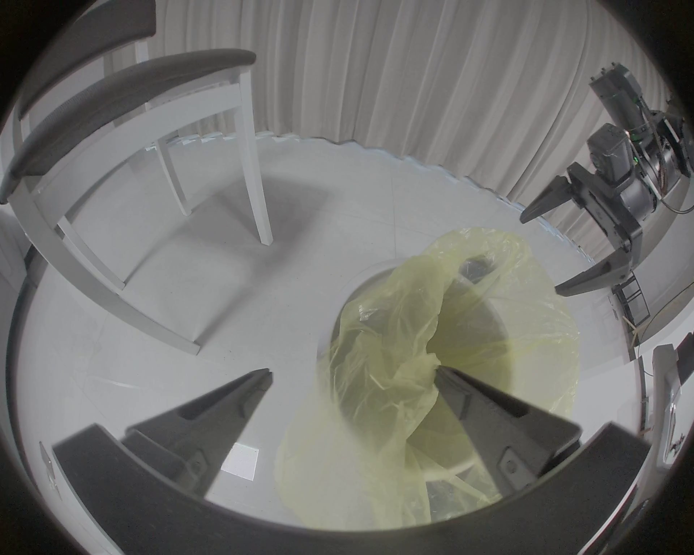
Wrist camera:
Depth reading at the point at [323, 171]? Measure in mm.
786 millimeters
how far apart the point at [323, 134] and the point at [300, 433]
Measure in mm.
1400 millimeters
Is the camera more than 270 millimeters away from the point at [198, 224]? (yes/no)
yes
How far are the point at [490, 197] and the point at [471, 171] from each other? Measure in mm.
223 millimeters
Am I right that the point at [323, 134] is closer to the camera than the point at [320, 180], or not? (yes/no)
no
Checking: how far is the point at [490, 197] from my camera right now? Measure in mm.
1043 millimeters
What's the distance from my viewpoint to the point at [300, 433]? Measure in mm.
279 millimeters
